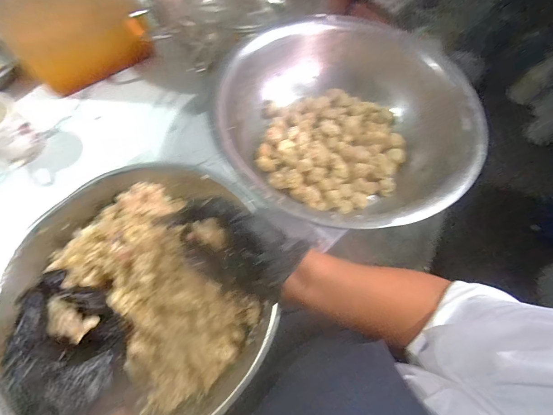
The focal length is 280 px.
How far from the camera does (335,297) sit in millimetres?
282

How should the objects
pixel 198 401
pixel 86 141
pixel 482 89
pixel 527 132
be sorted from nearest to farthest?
1. pixel 198 401
2. pixel 86 141
3. pixel 527 132
4. pixel 482 89

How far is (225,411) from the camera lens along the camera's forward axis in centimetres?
27.4

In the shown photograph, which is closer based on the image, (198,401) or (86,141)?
(198,401)

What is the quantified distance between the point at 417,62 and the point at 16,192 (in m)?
0.743

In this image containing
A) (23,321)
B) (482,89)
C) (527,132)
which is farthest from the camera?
(482,89)

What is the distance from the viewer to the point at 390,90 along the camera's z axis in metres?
0.536

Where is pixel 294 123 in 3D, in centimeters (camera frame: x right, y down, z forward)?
(3.6, -16.4, 54.9)

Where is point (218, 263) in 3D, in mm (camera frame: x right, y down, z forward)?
(-62, 60, 303)

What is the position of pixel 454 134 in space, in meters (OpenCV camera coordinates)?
(0.286, -0.118, 0.455)

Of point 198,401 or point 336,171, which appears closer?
point 198,401

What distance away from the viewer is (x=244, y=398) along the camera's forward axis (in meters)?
0.281

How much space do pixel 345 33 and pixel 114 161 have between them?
0.488 meters

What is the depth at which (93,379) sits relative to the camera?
0.230 m

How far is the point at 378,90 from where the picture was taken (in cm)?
55.1

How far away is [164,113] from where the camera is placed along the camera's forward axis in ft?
1.860

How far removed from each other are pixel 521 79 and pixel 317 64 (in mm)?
1197

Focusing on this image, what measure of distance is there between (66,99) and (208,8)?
35.4 centimetres

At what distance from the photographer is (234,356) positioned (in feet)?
1.115

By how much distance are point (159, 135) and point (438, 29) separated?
1.445 meters

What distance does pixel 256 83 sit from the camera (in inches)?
20.21

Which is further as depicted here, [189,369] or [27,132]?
[27,132]

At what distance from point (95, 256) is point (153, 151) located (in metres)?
0.243
